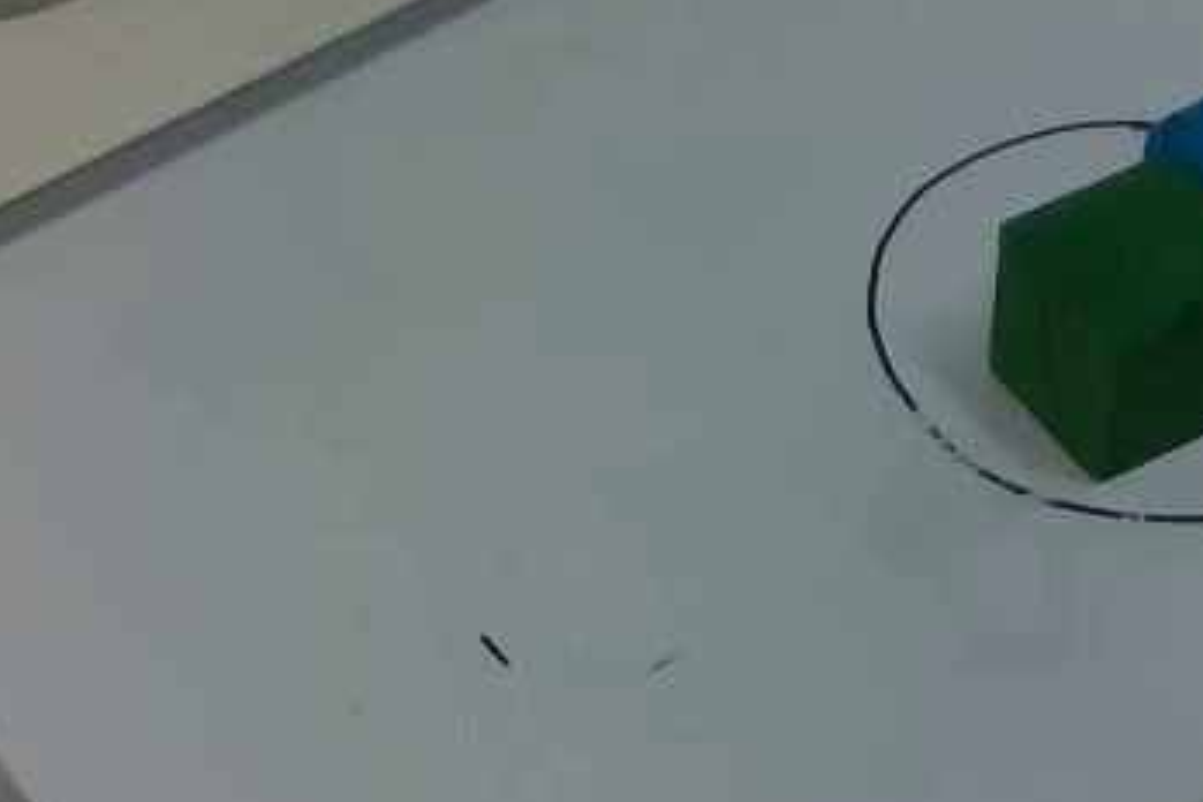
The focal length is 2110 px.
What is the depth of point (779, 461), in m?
0.538
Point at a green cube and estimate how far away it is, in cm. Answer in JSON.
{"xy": [1142, 299], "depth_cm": 49.2}
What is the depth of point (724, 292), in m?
0.582
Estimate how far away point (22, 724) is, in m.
0.504
